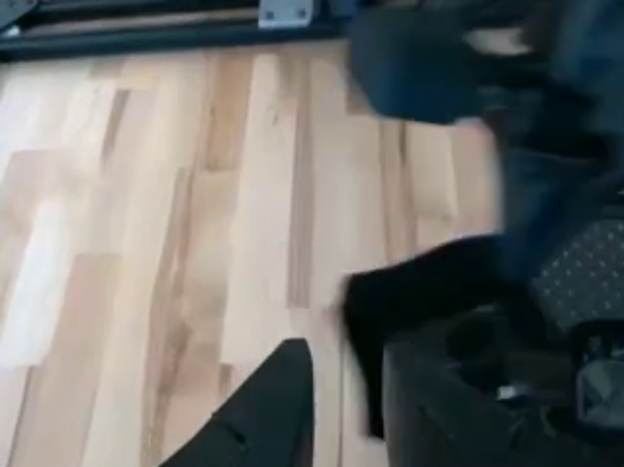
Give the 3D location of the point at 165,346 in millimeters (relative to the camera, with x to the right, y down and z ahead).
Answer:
(-108, 83, 457)

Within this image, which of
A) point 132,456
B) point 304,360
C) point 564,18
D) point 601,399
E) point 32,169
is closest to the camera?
point 304,360

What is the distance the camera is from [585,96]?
22.7 cm

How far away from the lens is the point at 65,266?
50.3 centimetres

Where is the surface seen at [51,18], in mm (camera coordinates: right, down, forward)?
(-271, -223, 656)

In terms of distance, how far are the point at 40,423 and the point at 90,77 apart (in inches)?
13.33

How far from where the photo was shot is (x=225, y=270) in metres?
0.49

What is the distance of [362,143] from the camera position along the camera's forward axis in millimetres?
539

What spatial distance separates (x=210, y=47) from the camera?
0.62 m

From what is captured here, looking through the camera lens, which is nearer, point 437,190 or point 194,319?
point 194,319

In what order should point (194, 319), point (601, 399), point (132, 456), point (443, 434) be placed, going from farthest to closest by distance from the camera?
point (194, 319)
point (132, 456)
point (601, 399)
point (443, 434)

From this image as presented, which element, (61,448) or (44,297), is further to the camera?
(44,297)

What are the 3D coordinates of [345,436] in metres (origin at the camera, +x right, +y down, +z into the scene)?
(0.021, 0.134, 0.410)

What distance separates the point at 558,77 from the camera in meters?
0.23

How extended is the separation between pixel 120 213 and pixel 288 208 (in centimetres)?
14.2

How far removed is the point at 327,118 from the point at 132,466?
0.32 m

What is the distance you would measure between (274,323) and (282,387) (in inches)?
14.86

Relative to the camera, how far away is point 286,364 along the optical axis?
0.315 ft

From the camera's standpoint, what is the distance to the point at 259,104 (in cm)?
57.4

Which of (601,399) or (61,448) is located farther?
(61,448)

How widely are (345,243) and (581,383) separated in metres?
0.19

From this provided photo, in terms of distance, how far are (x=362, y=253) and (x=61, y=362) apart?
0.783 feet

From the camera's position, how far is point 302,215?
1.660ft
